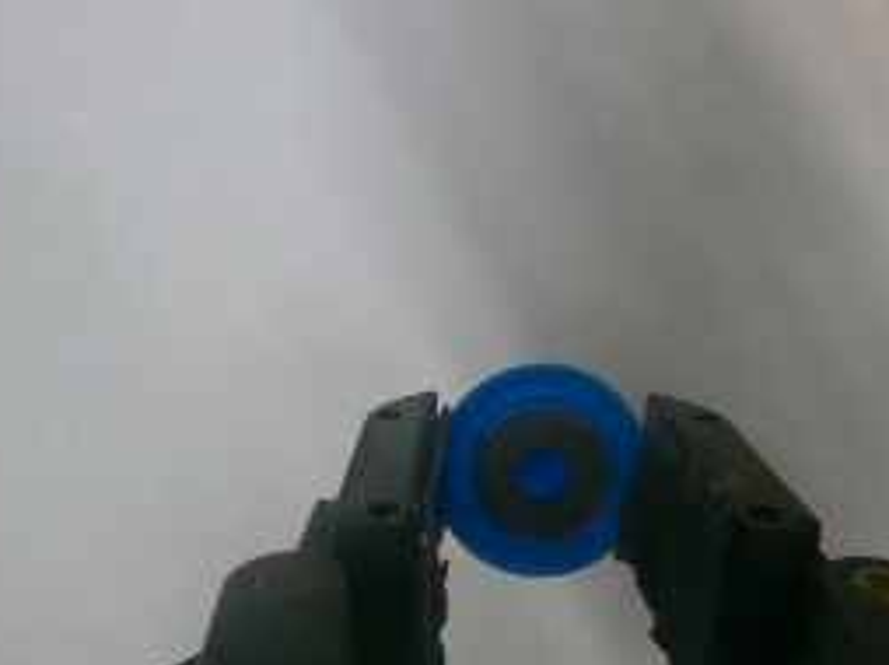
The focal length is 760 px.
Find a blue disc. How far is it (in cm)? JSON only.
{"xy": [544, 428], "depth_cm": 8.4}
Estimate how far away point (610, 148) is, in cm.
16.9
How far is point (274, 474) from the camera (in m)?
0.171
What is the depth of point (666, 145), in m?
0.169
